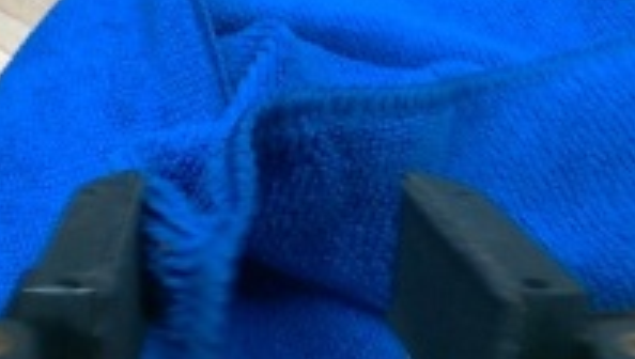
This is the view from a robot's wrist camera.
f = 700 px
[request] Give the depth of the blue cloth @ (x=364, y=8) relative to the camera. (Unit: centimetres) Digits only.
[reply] 19.9
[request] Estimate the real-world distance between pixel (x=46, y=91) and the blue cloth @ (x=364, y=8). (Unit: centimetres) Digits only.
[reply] 9.0
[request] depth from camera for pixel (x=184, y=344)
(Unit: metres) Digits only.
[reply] 0.094
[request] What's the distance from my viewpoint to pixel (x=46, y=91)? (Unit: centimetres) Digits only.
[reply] 16.5
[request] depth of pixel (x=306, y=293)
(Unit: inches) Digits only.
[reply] 5.4
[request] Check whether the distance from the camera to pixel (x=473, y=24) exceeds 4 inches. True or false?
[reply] True.
